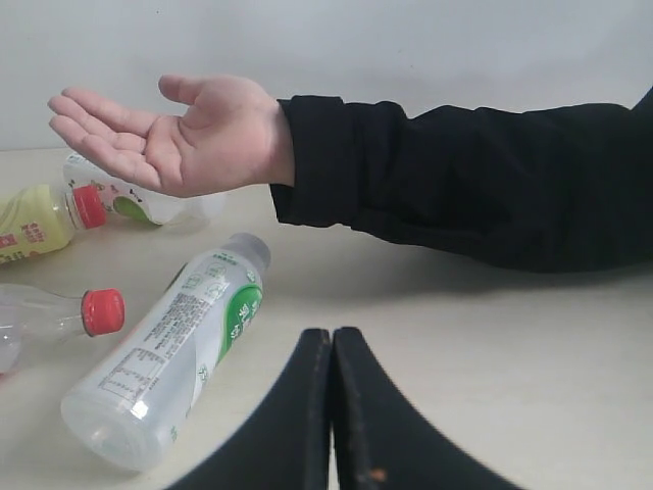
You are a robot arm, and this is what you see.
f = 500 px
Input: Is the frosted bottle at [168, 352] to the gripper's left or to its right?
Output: left
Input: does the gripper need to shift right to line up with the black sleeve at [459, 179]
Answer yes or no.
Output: yes
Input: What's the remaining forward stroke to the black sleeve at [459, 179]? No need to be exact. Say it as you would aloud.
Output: twenty centimetres
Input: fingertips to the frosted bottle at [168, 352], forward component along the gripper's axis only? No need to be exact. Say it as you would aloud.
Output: fourteen centimetres
